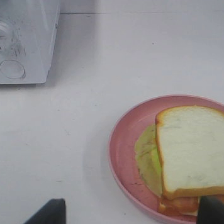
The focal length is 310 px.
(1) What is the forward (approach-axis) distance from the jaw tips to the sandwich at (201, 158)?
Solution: 0.235 m.
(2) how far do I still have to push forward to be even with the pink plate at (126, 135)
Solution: 0.316 m.
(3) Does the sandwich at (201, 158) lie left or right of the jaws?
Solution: Right.
